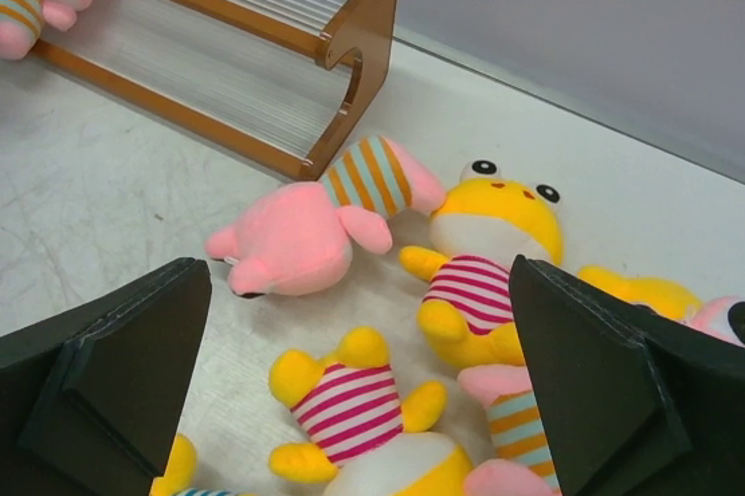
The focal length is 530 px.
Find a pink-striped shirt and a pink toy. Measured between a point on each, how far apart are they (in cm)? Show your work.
Pink-striped shirt: pixel (349, 414), depth ~ 37.6 cm
Pink toy: pixel (289, 247), depth ~ 42.8 cm
Offset across the image ~ 12.5 cm
Depth offset = 42.8 - 37.6 = 5.2 cm
Distance = sqrt(offset across the image**2 + depth offset**2) = sqrt(12.5**2 + 5.2**2) = 13.5 cm
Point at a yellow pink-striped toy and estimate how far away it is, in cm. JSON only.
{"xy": [391, 468], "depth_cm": 35.2}
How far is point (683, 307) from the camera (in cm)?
42.1
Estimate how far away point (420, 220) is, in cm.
53.8
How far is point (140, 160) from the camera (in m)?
0.567
